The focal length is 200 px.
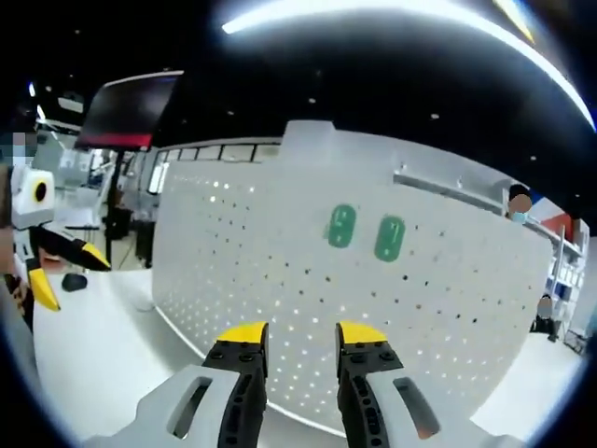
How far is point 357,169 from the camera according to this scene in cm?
255.7

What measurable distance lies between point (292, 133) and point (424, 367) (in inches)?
125.51

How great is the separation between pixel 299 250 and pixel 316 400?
0.220 m

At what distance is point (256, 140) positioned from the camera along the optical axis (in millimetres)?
3624

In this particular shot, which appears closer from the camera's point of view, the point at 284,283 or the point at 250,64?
the point at 284,283

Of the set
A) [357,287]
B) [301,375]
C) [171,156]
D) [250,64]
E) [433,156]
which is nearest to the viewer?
[357,287]

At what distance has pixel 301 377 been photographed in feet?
0.701

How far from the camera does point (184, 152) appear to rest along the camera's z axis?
4.266 m

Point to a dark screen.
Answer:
(121, 117)

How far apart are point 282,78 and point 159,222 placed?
2442 millimetres

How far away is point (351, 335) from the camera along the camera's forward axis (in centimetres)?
8.4

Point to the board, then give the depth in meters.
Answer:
[280,280], 0.231 meters

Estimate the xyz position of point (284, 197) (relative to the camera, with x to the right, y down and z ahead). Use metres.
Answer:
(-0.020, -0.040, 0.233)

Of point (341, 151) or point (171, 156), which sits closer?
point (341, 151)

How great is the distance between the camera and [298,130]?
110.58 inches

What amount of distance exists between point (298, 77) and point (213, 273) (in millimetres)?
2489

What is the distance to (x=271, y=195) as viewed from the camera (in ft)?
0.789

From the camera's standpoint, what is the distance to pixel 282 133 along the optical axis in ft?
10.619

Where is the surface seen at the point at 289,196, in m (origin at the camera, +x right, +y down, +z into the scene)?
(-0.014, -0.041, 0.230)
